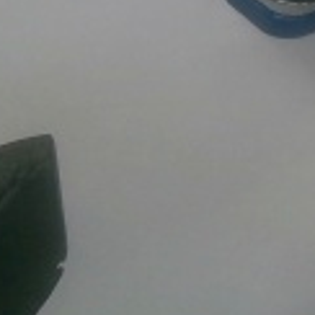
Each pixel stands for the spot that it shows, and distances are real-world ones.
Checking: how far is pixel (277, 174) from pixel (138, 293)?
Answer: 2.7 in
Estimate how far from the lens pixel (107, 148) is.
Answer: 8.7 in
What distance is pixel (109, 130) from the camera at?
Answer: 9.0 in
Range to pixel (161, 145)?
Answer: 8.7 in
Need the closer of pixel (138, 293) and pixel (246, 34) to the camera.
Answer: Pixel (138, 293)
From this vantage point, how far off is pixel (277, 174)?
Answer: 8.1 in
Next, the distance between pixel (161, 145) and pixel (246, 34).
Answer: 3.4 in
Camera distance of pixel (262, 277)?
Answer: 7.0 in
